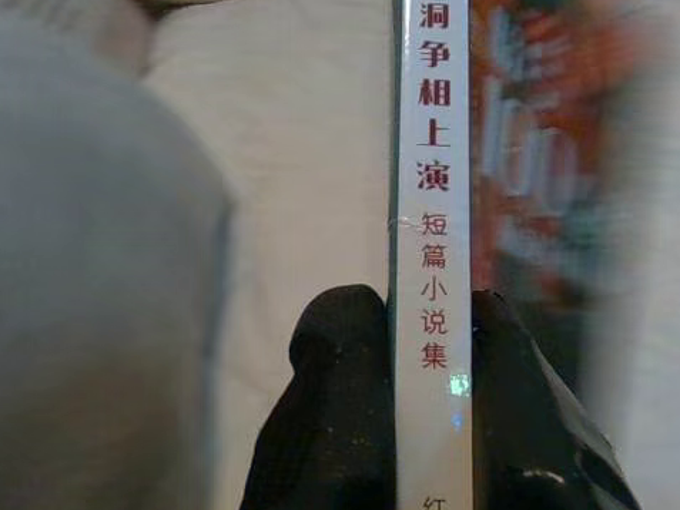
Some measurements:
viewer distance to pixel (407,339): 0.073 m
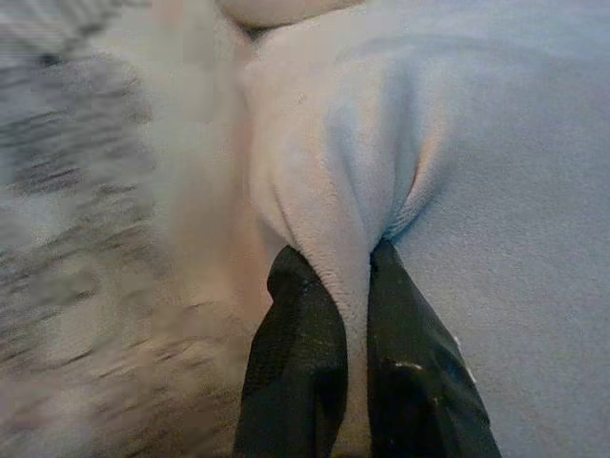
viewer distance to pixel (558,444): 0.074 m
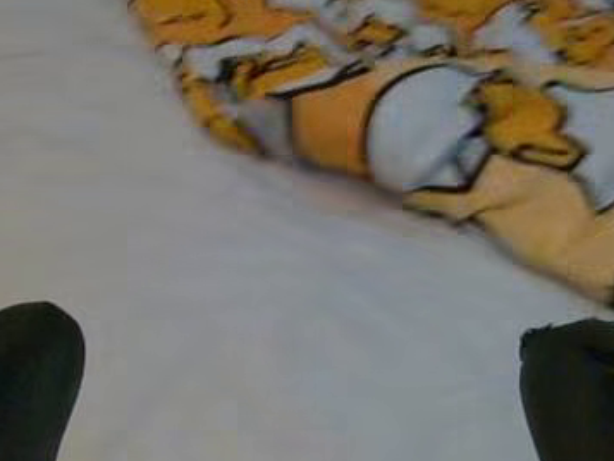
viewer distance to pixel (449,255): 0.424 m
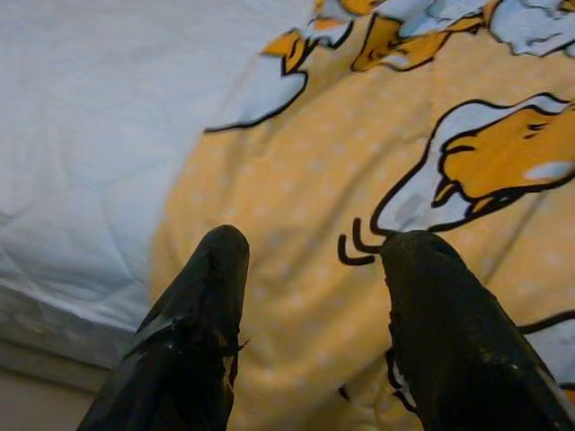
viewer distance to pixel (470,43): 0.322 m
